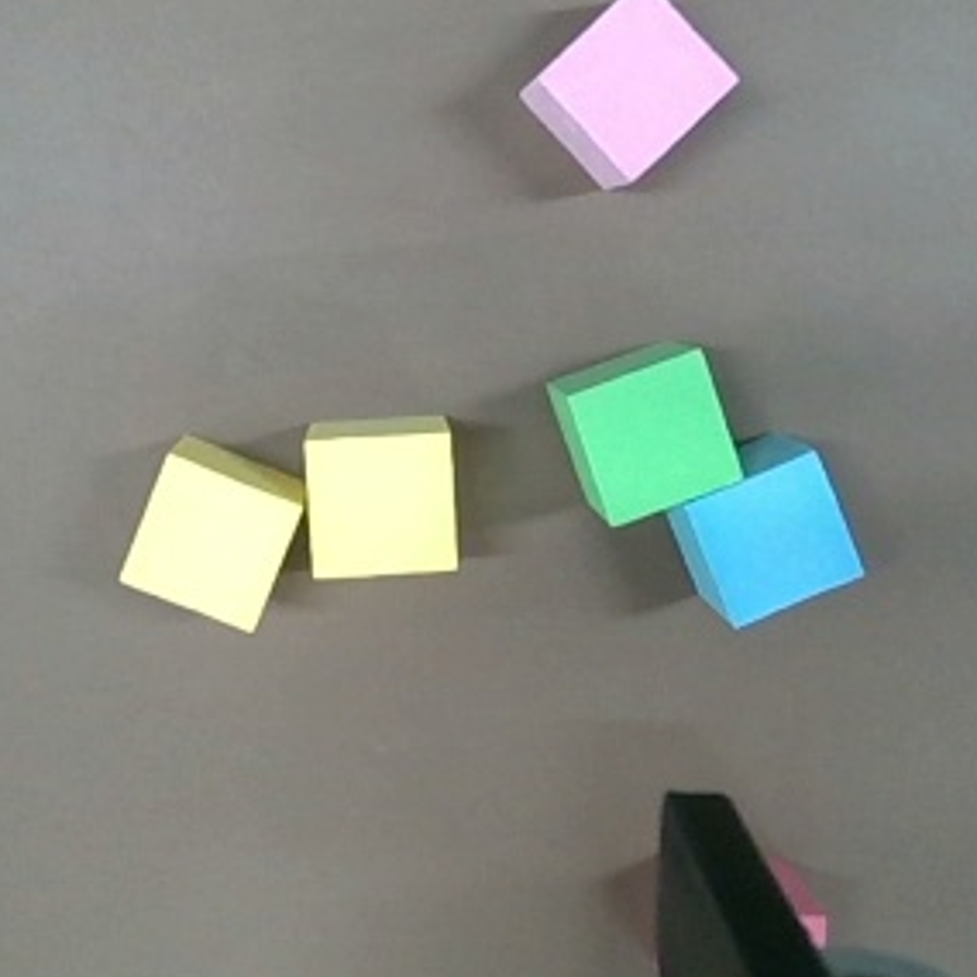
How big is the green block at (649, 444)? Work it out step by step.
Real size ≈ 6.8 cm
Endpoints: (620, 356), (670, 506)
Apparent size = sqrt((670 - 620)^2 + (506 - 356)^2) = 158 px
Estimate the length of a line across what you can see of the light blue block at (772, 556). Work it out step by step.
Real size ≈ 5.9 cm
Endpoints: (740, 479), (792, 603)
Apparent size = sqrt((792 - 740)^2 + (603 - 479)^2) = 134 px
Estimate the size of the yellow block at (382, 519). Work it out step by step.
Real size ≈ 6.5 cm
Endpoints: (377, 423), (386, 574)
Apparent size = sqrt((386 - 377)^2 + (574 - 423)^2) = 151 px
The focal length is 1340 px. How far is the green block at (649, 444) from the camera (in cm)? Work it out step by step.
Depth = focal length * real size / apparent size = 1340 * 6.8 / 158 = 57.7 cm
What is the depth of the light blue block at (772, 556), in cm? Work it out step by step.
Depth = focal length * real size / apparent size = 1340 * 5.9 / 134 = 59.0 cm
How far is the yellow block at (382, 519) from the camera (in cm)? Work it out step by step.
Depth = focal length * real size / apparent size = 1340 * 6.5 / 151 = 57.7 cm
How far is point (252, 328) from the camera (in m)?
0.626
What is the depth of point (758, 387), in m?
0.629
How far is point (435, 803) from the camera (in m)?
0.644
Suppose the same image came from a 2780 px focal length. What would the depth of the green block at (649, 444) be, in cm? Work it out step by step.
Depth = focal length * real size / apparent size = 2780 * 6.8 / 158 = 119.6 cm
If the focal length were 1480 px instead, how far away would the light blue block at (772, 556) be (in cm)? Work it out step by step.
Depth = focal length * real size / apparent size = 1480 * 5.9 / 134 = 65.2 cm
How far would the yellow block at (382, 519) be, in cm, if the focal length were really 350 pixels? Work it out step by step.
Depth = focal length * real size / apparent size = 350 * 6.5 / 151 = 15.1 cm
